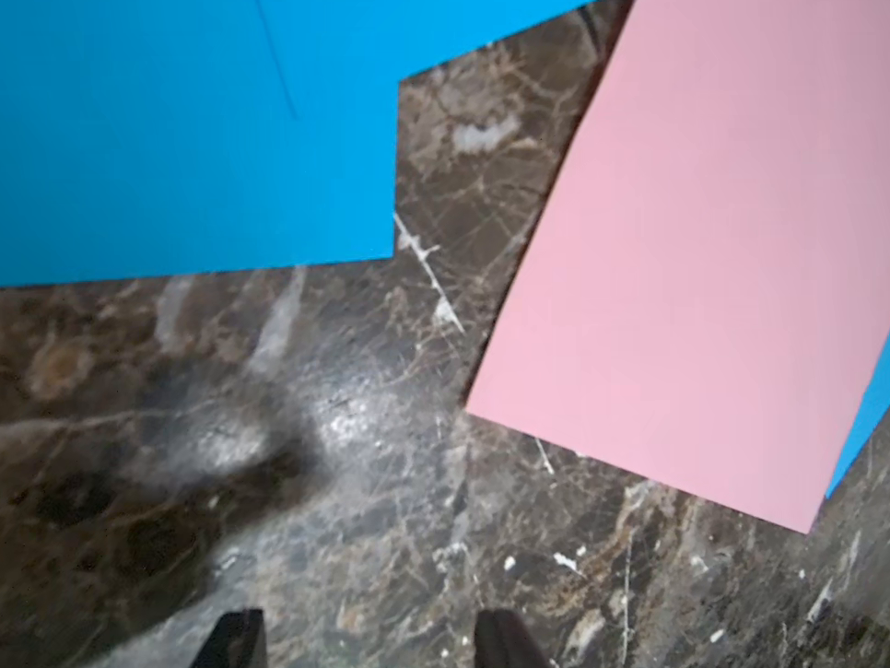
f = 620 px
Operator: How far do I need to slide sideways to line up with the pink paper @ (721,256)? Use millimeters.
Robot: About 92 millimeters right, I think.
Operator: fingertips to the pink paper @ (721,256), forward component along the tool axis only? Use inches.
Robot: Approx. 3.3 inches.
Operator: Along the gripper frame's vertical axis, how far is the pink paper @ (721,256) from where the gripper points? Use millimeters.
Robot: Move the gripper 23 millimeters up.
